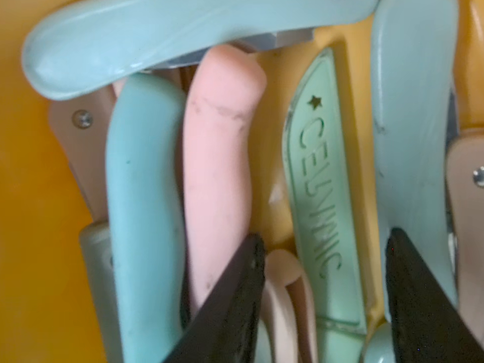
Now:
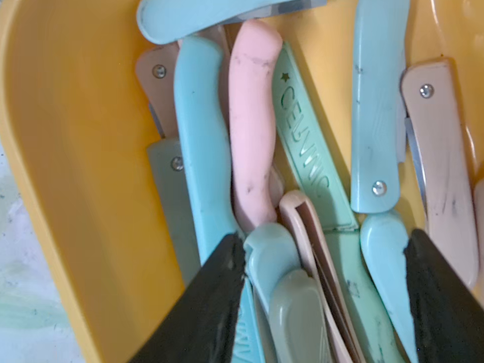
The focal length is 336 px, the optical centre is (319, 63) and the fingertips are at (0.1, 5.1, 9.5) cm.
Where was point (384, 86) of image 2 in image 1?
[421, 153]
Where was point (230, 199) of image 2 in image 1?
[180, 303]
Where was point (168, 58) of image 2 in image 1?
[94, 102]
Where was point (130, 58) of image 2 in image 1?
[39, 103]
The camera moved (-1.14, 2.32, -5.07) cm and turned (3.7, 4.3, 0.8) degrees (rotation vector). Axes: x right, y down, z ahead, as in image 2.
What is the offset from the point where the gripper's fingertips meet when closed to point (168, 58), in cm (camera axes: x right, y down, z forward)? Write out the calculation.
Match in image 1: (94, 102)
Lens distortion: small
With the camera's turn undone = (94, 102) rotated by (-3.7, -4.3, -0.8) degrees = (54, 131)
Shift in x = 54 − 168 = -114 px
Pixels from centre = 54 − 319 = -265 px
Depth = (focal length × move right − pixels from centre × move ahead) / shift = (336 × (-1.14) − (-265) × (-5.07)) / (-114) = (-383.04 − 1343.55) / (-114) = -1726.59 / (-114) = 15.1 cm
Right of the camera = (x − centre x) × depth / focal length = (168 − 319) × 15.1 / 336 = -6.8 cm
Down from the camera = (y − centre y) × depth / focal length = (58 − 63) × 15.1 / 336 = -0.2 cm
From the fingertips = (right, down, depth) − fingertips = (-6.8, -0.2, 15.1) − (0.1, 5.1, 9.5) = (-6.9, -5.3, 5.6) cm
Between the fingers? no
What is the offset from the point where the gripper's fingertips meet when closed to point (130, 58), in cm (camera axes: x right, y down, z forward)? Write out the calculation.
Match in image 1: (39, 103)
Lens distortion: small
With the camera's turn undone = (39, 103) rotated by (-3.7, -4.3, -0.8) degrees = (-9, 133)
Shift in x = -9 − 130 = -139 px
Pixels from centre = -9 − 319 = -328 px
Depth = (focal length × move right − pixels from centre × move ahead) / shift = (336 × (-1.14) − (-328) × (-5.07)) / (-139) = (-383.04 − 1662.96) / (-139) = -2046 / (-139) = 14.7 cm
Right of the camera = (x − centre x) × depth / focal length = (130 − 319) × 14.7 / 336 = -8.3 cm
Down from the camera = (y − centre y) × depth / focal length = (58 − 63) × 14.7 / 336 = -0.2 cm
From the fingertips = (right, down, depth) − fingertips = (-8.3, -0.2, 14.7) − (0.1, 5.1, 9.5) = (-8.4, -5.3, 5.2) cm
Between the fingers? no
